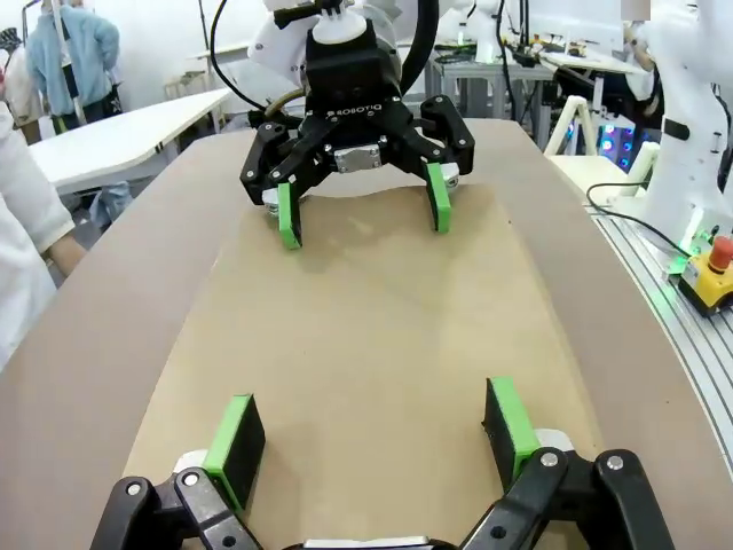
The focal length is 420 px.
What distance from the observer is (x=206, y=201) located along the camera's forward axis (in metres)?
0.502

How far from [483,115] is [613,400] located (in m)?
2.564

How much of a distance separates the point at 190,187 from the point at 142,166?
0.309 meters

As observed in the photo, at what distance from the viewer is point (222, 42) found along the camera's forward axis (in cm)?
324.7

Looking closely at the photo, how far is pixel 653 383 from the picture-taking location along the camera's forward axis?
0.242m

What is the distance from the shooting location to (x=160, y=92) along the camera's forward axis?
3.510 m

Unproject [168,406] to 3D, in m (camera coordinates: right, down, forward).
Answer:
(-0.082, 0.051, 0.152)

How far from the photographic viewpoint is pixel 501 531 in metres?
0.075

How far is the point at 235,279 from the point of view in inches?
9.15

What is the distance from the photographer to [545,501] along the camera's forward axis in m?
0.080

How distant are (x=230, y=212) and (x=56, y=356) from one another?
0.845 feet

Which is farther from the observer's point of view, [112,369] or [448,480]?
[112,369]

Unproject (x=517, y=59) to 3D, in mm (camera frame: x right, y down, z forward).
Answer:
(798, -1189, 1917)

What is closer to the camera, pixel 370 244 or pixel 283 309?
pixel 283 309

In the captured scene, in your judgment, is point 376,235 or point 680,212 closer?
point 376,235

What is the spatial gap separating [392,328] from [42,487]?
263 millimetres

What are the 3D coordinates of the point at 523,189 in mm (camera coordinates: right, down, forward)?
(188, -110, 472)

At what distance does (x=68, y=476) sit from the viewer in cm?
20.7

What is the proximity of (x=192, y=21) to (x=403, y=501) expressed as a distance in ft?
13.882

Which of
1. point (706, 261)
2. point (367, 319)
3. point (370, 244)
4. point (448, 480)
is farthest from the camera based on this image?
point (706, 261)

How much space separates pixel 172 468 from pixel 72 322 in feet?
0.966

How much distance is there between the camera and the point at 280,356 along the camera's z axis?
186 millimetres

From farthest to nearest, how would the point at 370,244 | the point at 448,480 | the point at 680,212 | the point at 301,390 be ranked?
the point at 680,212
the point at 370,244
the point at 301,390
the point at 448,480
